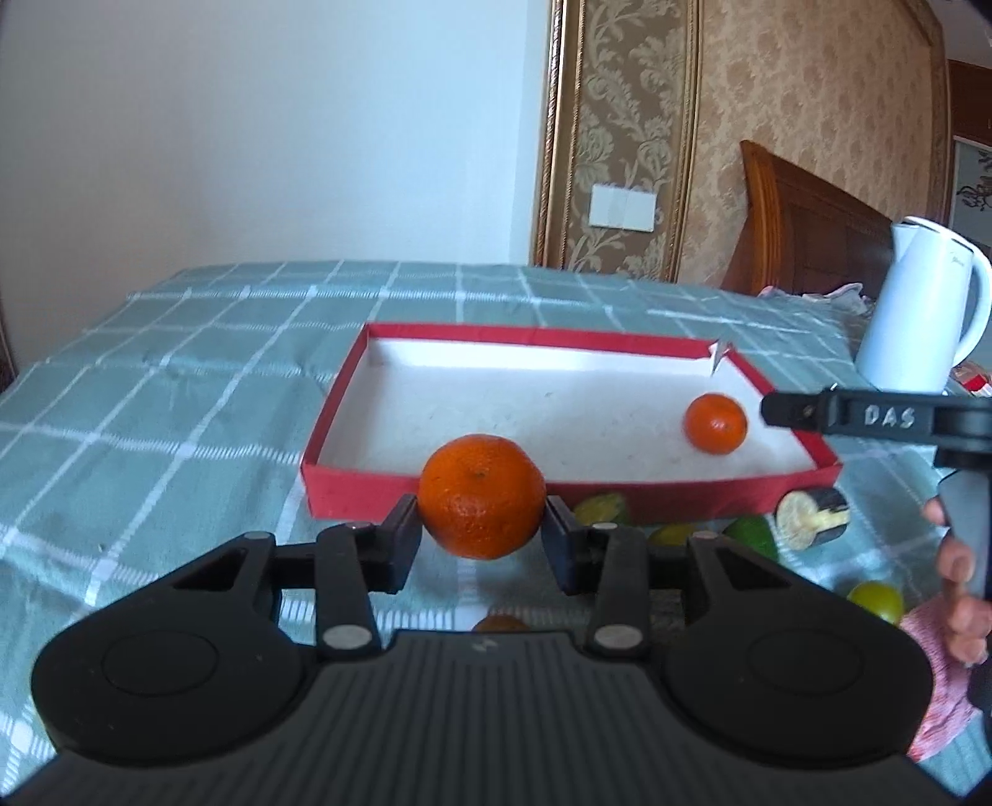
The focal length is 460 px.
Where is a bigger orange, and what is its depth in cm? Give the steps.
Pixel: (480, 496)
Edge pixels: (418, 488), (543, 506)
Size in the image = √((543 − 418)² + (506 − 488)²) = 126 px
True size ≈ 3.9 cm
Depth = focal length × true size ÷ size in the image = 460 × 3.9 ÷ 126 = 14.2 cm
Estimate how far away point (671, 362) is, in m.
0.388
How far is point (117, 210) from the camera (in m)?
0.650
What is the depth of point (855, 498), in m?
0.248
